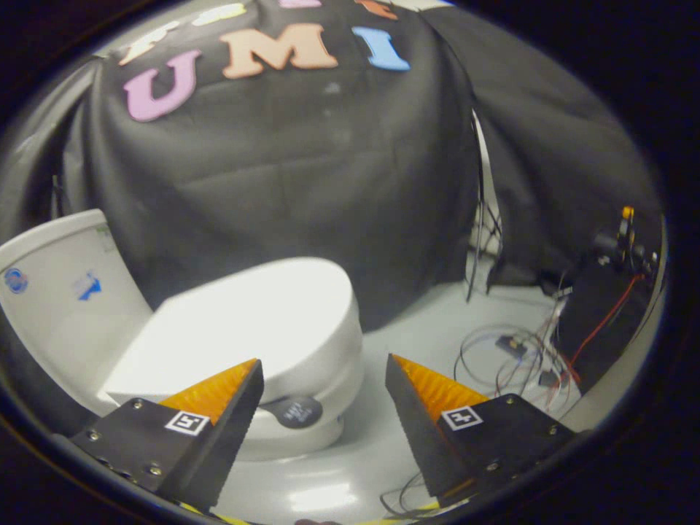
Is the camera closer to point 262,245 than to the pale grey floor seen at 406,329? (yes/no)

yes

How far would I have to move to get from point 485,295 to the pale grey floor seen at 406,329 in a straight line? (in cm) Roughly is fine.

Around 45 cm, point to point.

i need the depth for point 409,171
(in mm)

I'd estimate 703 mm.

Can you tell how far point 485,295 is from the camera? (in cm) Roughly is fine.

That's 100 cm.

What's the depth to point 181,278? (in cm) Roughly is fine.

Somewhere near 69 cm.

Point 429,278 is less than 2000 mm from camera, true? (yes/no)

yes

